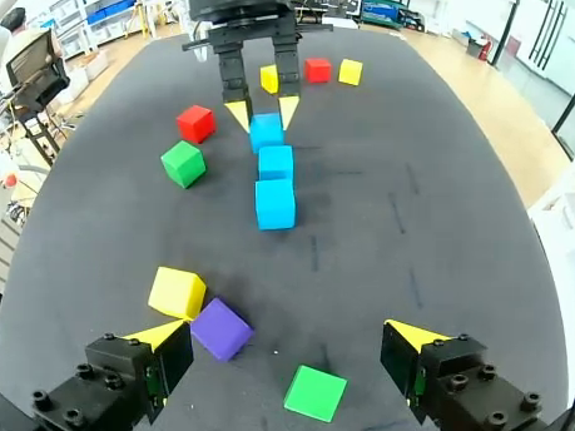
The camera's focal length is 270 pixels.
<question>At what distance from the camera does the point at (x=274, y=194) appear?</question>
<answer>20.9cm.</answer>
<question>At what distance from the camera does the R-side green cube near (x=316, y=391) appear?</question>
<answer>13.0cm.</answer>
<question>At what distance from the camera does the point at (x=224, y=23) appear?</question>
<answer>17.7cm.</answer>
